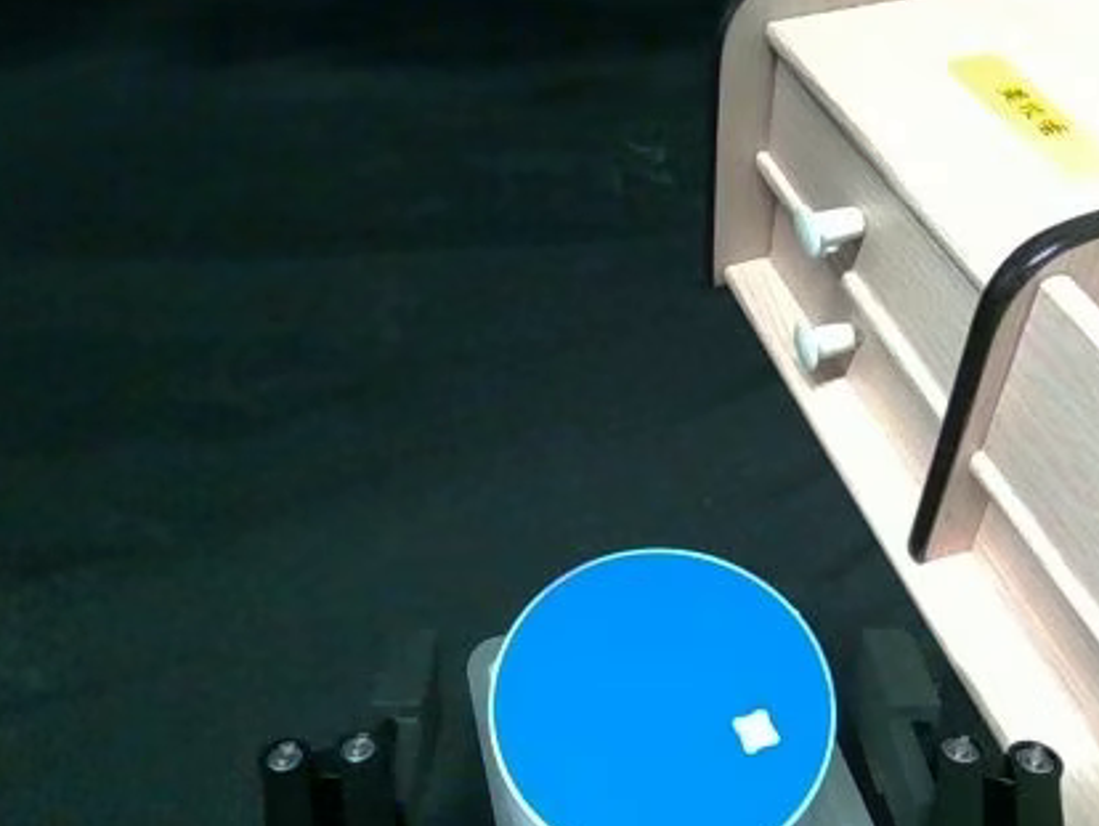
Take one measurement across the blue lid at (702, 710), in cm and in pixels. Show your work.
Actual size ≈ 5.4 cm
Edges: (489, 710), (834, 710)
Size in the image = 834 - 489 = 345 px
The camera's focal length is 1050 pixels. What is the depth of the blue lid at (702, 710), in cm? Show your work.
Distance = focal length * actual size / size in the image = 1050 * 5.4 / 345 = 16.4 cm
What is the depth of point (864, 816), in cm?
16.7
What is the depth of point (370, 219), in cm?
33.7
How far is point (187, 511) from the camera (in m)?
0.256
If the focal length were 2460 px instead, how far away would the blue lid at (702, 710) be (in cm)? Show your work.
Distance = focal length * actual size / size in the image = 2460 * 5.4 / 345 = 38.5 cm
